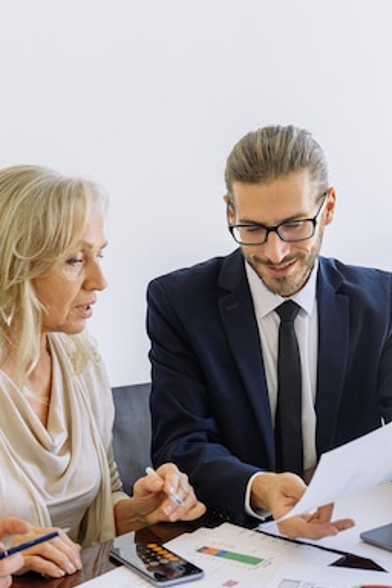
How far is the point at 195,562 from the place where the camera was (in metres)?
1.74

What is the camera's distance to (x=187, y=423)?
2277mm

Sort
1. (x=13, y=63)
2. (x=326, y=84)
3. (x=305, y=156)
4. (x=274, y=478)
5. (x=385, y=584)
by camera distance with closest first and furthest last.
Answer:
(x=385, y=584), (x=274, y=478), (x=305, y=156), (x=13, y=63), (x=326, y=84)

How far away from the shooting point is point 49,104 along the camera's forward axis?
112 inches

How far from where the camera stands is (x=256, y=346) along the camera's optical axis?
2.36 m

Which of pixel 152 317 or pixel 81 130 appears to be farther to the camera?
pixel 81 130

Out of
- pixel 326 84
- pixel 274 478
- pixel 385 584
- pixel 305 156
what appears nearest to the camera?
pixel 385 584

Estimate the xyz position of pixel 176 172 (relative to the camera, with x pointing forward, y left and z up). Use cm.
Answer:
(319, 5, 35)

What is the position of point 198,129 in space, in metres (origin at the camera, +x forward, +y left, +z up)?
(3.24, -0.01, 0.48)

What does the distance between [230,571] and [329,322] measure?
2.81 ft

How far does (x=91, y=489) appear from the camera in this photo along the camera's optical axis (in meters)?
2.17

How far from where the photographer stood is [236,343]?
2.36m

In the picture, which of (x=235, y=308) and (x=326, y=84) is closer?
(x=235, y=308)

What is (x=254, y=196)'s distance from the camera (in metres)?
2.31

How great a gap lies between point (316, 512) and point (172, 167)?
1527 mm

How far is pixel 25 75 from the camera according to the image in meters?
2.79

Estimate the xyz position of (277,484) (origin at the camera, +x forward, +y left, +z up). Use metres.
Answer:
(1.93, -0.14, -0.34)

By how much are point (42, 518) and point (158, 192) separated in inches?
52.8

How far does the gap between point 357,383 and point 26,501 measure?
0.82 metres

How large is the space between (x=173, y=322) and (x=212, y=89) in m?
1.10

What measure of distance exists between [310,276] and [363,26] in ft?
5.16

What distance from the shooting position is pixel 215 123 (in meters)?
3.28
